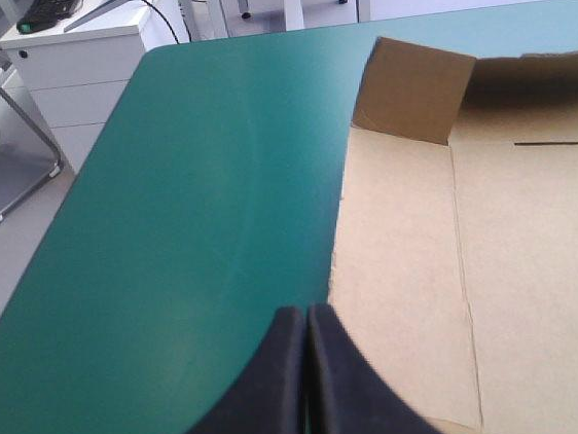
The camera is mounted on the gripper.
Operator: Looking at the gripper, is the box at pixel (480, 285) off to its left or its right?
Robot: right
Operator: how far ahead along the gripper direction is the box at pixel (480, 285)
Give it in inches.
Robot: 9.3
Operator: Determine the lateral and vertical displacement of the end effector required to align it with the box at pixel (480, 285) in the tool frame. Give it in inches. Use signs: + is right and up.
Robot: [5.4, -4.7]
